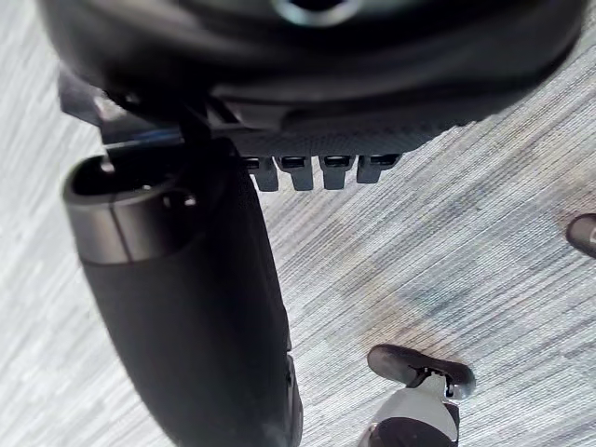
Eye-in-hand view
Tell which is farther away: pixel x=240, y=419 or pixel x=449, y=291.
pixel x=449, y=291
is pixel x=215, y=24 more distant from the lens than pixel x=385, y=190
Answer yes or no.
no
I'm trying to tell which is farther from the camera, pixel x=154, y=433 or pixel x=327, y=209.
pixel x=154, y=433
